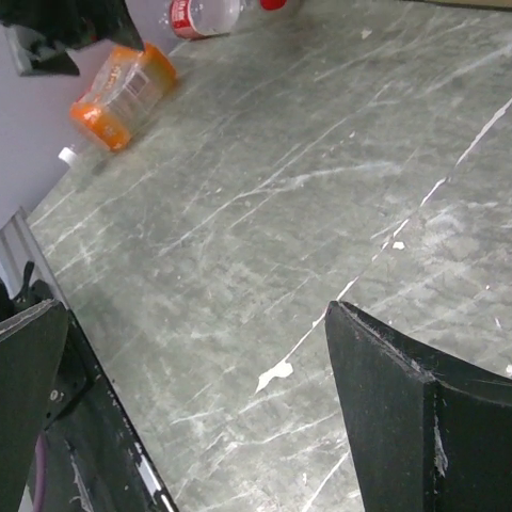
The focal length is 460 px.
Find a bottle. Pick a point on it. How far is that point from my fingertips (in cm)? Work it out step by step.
Where the fingertips would meet: at (196, 312), depth ≈ 14.9 cm
Bottle: at (134, 80), depth ≈ 60.0 cm
Forward = object depth − fingertip depth = 60.0 − 14.9 = 45.1 cm
Right of the fingertips ≈ -9.7 cm
Down from the fingertips ≈ -24.4 cm
Distance = √(forward² + right² + down²) = √(45.1² + (-9.7)² + (-24.4)²) = 52.2 cm
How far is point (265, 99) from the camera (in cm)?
51.9
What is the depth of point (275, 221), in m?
0.423
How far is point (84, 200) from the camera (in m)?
0.642
